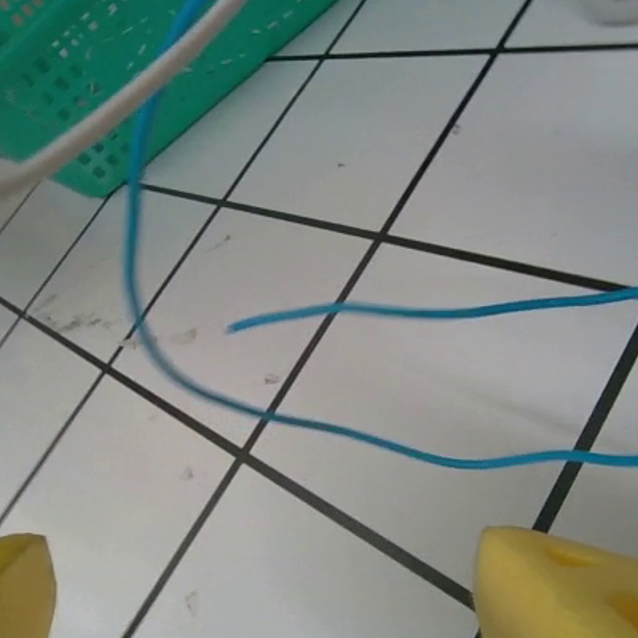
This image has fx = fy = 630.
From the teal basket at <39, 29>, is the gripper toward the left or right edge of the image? right
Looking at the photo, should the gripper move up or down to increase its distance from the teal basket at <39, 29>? down
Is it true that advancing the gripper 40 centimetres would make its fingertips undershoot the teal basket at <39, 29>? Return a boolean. false
